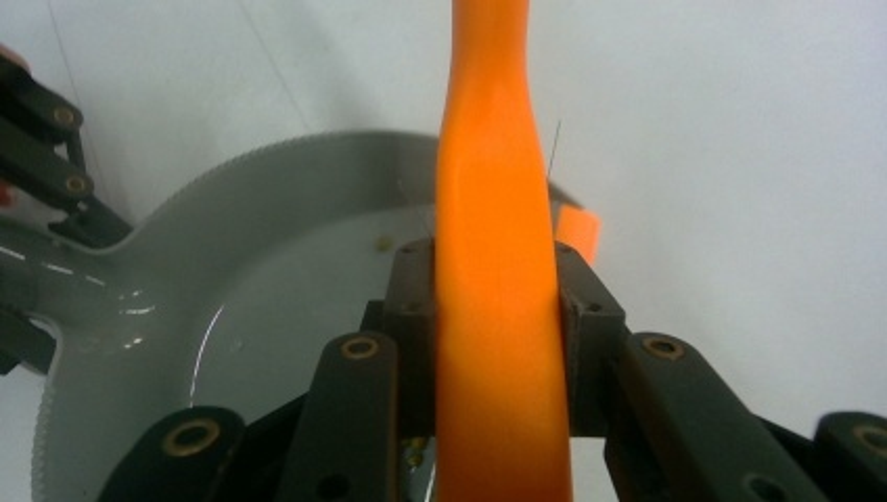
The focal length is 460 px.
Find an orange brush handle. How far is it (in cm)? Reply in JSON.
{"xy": [503, 429], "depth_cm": 7.3}
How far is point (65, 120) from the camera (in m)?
0.146
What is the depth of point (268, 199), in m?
0.168
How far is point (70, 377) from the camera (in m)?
0.136
